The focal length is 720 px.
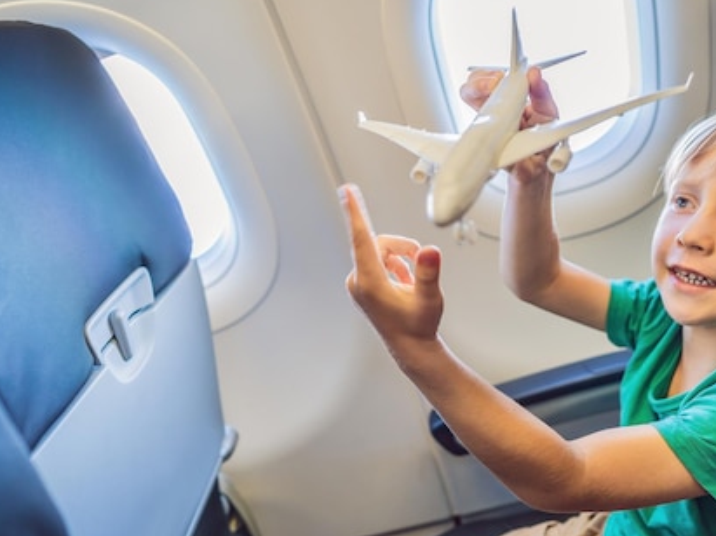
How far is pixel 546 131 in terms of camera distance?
688 millimetres

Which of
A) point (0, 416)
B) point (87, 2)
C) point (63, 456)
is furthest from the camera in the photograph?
point (87, 2)

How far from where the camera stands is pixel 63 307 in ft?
2.76

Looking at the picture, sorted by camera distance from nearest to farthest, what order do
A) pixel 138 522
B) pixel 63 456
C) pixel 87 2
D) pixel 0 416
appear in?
pixel 0 416, pixel 63 456, pixel 138 522, pixel 87 2

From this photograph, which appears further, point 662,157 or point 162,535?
point 662,157

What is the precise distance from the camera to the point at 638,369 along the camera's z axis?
1.09m

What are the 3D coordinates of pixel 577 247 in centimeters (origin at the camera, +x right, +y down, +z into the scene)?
(50, -5, 160)

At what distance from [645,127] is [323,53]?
2.23 ft

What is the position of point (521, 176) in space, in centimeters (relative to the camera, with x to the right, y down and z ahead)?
(24, -13, 103)

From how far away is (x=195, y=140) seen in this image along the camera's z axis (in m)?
1.58

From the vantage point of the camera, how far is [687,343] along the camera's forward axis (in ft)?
3.35

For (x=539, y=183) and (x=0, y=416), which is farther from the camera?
(x=539, y=183)

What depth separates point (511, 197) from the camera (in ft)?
3.51

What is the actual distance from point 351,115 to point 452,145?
2.53ft

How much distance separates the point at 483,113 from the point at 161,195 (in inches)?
22.9

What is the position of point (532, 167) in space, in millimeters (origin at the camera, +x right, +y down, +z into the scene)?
(249, -143, 1015)

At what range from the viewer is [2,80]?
826mm

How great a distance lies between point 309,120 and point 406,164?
0.70ft

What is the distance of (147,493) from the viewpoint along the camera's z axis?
1.01m

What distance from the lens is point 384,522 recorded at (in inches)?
76.1

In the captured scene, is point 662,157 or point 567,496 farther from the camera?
point 662,157

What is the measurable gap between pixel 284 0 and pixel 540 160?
57 cm

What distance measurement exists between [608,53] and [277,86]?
700 mm
